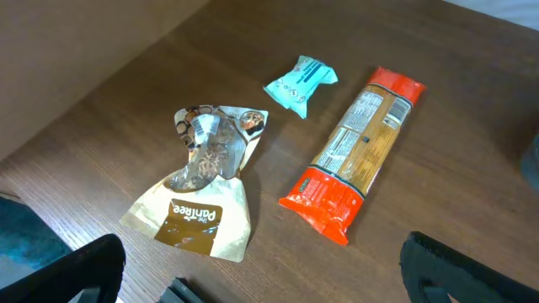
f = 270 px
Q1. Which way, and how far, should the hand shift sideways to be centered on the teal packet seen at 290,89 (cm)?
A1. right by 3.2 cm

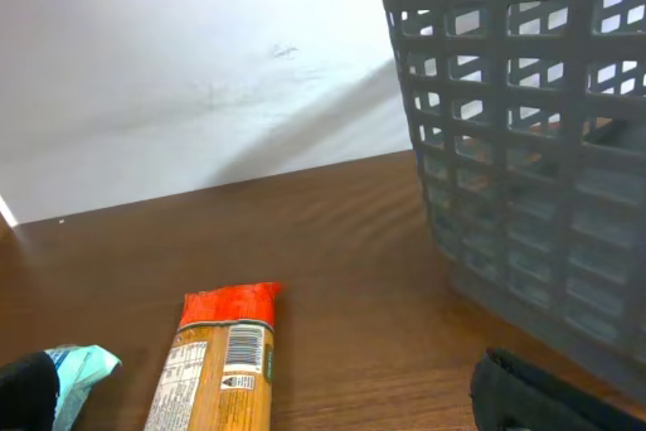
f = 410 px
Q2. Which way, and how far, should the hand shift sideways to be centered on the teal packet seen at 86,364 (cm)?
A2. left by 14.7 cm

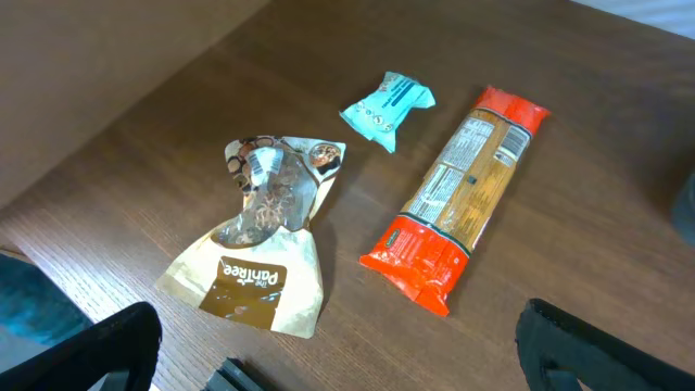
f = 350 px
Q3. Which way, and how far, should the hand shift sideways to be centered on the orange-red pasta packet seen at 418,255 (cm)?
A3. right by 6.9 cm

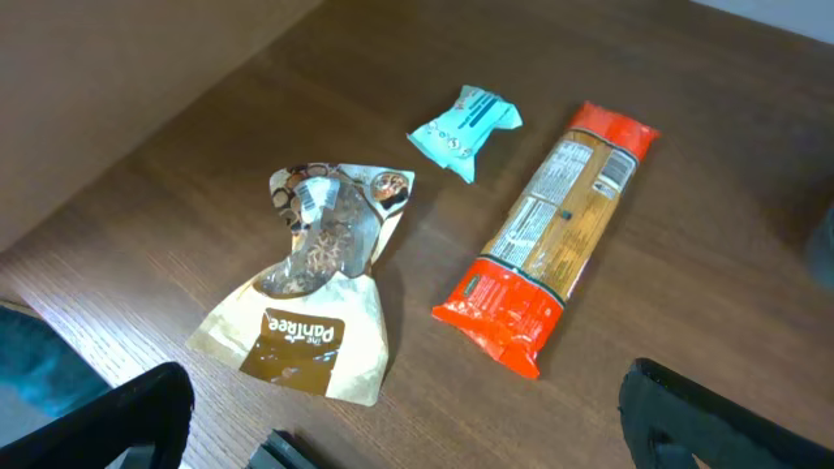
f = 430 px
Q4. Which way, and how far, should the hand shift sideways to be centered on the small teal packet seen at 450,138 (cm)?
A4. right by 3.2 cm

